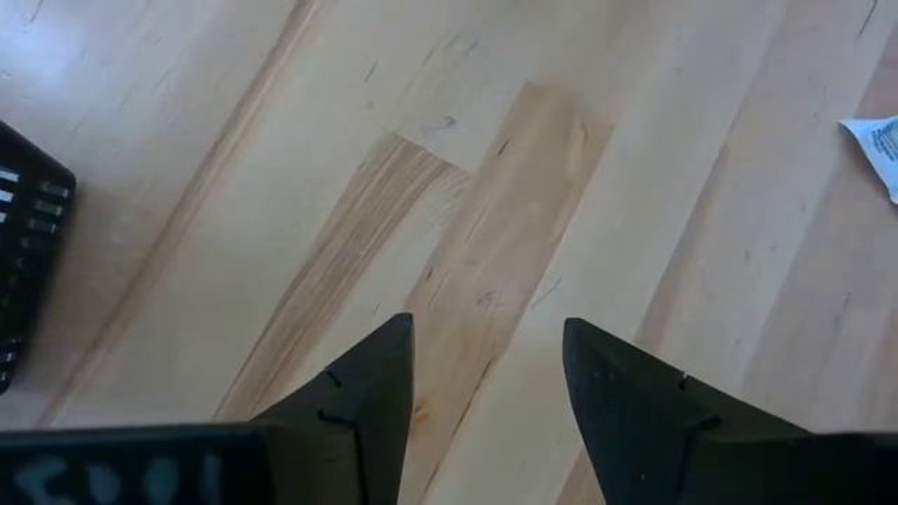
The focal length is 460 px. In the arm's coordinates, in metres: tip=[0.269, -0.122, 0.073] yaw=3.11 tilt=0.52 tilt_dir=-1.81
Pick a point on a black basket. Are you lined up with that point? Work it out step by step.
Black basket: at (35, 180)
Where the gripper would land: (459, 333)
Error right in the picture ≈ -0.149 m
Error up in the picture ≈ 0.052 m
Picture right, in the arm's axes = (cos(yaw), sin(yaw)) = (cos(3.11), sin(3.11)) = (-1.000, 0.032)
Picture up, in the arm's axes = (-sin(yaw), cos(yaw)) = (-0.032, -1.000)
Move = error right × picture right + error up × picture up = -0.149 × (-1.000, 0.032) + 0.052 × (-0.032, -1.000) = (0.147, -0.057) m
Goal = tip + move = (0.269, -0.122) + (0.147, -0.057) = (0.416, -0.179) m
Distance to move = √(0.147² + (-0.057)²) = 0.158 m
Lined up (within 0.02 m)? 0.158 ≥ 0.02, so no
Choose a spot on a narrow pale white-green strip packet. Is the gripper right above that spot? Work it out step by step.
Narrow pale white-green strip packet: at (874, 132)
Where the gripper would land: (459, 333)
Error right in the picture ≈ 0.174 m
Error up in the picture ≈ 0.083 m
Picture right, in the arm's axes = (cos(yaw), sin(yaw)) = (cos(3.11), sin(3.11)) = (-1.000, 0.032)
Picture up, in the arm's axes = (-sin(yaw), cos(yaw)) = (-0.032, -1.000)
Move = error right × picture right + error up × picture up = 0.174 × (-1.000, 0.032) + 0.083 × (-0.032, -1.000) = (-0.177, -0.077) m
Goal = tip + move = (0.269, -0.122) + (-0.177, -0.077) = (0.092, -0.199) m
Distance to move = √((-0.177)² + (-0.077)²) = 0.193 m
Lined up (within 0.02 m)? 0.193 ≥ 0.02, so no
